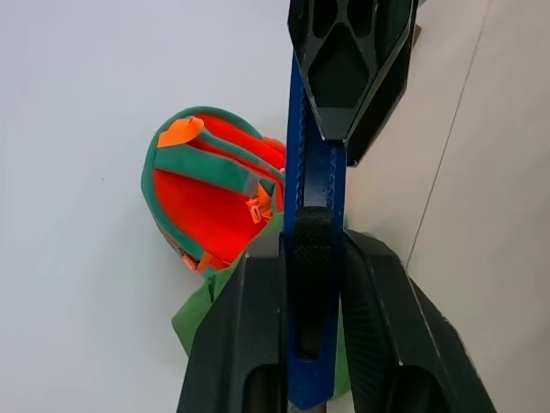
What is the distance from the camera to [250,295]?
0.069 metres

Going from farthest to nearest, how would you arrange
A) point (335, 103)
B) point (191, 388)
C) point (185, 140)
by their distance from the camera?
point (185, 140) → point (335, 103) → point (191, 388)

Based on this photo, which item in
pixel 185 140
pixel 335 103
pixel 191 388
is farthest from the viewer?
pixel 185 140

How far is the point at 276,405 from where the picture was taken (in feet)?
0.202

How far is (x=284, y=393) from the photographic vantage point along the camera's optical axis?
0.062 m

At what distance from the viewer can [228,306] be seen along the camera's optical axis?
7.0cm

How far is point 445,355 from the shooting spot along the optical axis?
0.199ft

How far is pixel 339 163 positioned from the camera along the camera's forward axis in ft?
0.303

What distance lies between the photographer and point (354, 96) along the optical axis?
89 millimetres

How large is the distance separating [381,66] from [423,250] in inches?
11.83

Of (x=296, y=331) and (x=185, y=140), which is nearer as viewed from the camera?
(x=296, y=331)

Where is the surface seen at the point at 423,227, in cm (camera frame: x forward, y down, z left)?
(37.7, 2.0, -14.1)

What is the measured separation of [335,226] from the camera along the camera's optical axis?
0.285 feet

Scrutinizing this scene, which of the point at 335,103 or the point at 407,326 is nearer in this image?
the point at 407,326

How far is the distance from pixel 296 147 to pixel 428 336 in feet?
0.166

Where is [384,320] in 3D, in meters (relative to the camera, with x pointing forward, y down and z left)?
(0.064, 0.018, -0.018)

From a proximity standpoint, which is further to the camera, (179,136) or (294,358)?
(179,136)

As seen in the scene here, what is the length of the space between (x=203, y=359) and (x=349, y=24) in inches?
2.90

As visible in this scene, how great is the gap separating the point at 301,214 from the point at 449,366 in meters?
0.043

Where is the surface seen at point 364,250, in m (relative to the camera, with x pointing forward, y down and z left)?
(0.081, 0.009, -0.018)

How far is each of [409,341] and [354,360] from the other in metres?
0.020

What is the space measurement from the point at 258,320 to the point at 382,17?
6.8cm

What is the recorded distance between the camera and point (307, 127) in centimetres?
9.3
